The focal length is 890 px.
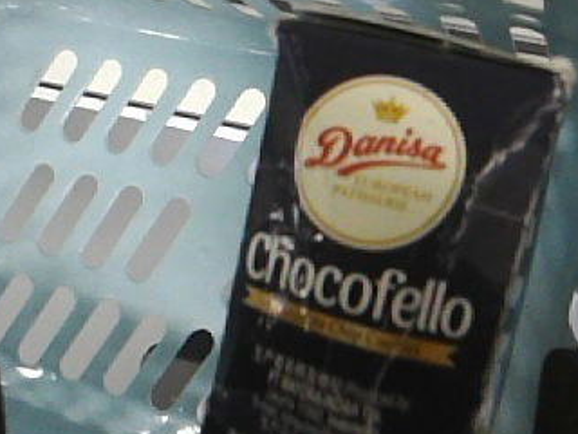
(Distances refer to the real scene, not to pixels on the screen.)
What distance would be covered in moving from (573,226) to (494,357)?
0.460 feet

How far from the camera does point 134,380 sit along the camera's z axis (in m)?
0.31

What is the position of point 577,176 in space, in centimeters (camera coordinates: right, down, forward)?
(7.8, -1.1, 24.4)

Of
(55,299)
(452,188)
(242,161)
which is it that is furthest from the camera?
(55,299)

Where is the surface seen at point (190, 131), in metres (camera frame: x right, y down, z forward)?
(-0.033, -0.029, 0.297)

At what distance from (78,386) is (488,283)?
0.23 m

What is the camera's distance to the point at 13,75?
316 millimetres

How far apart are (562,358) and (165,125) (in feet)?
0.67

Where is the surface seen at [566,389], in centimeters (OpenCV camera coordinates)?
(3.4, 2.1, 11.2)

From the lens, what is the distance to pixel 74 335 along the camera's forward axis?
1.036ft

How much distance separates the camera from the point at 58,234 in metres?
0.32

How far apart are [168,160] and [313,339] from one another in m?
0.19

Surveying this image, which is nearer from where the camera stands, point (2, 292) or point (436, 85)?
point (436, 85)

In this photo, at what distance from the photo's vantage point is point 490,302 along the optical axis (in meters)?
0.12

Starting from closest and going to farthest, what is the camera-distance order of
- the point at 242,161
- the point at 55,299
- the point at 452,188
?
1. the point at 452,188
2. the point at 242,161
3. the point at 55,299

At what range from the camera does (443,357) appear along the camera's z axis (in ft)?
0.38

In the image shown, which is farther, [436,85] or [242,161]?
[242,161]

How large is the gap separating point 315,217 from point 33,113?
0.727ft

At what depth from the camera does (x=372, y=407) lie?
4.56 inches

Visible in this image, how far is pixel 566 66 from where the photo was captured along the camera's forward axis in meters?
0.12

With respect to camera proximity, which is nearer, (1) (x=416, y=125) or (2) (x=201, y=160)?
(1) (x=416, y=125)

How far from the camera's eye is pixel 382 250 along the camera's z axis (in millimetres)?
115
